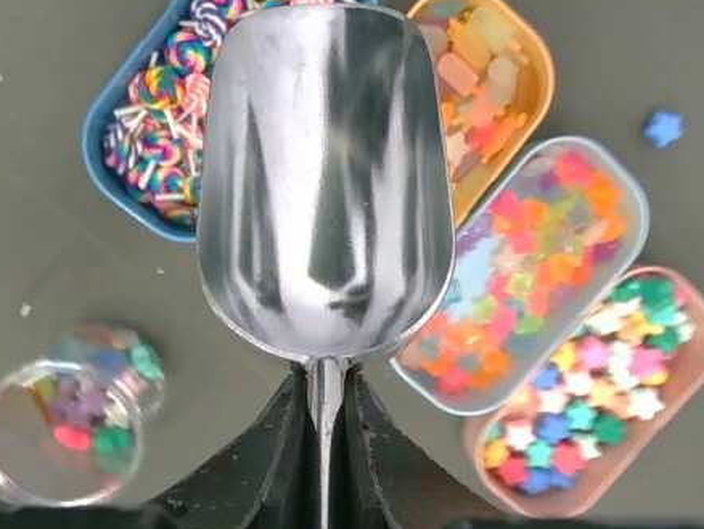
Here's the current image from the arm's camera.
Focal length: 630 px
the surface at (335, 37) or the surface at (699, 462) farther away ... the surface at (699, 462)
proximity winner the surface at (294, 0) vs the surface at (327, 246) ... the surface at (327, 246)
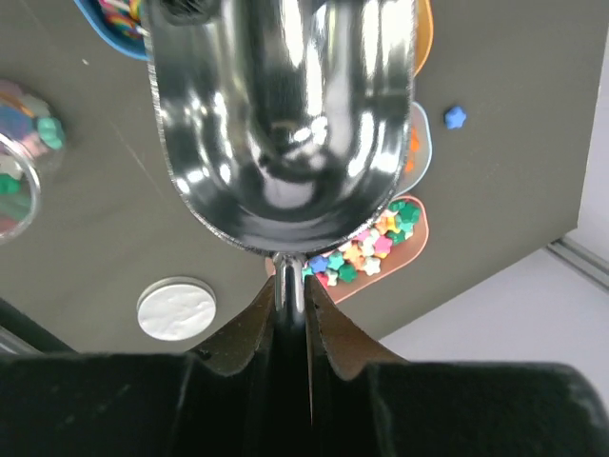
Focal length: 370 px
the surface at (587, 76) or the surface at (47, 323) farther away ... the surface at (587, 76)
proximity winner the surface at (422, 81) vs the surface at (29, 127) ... the surface at (29, 127)
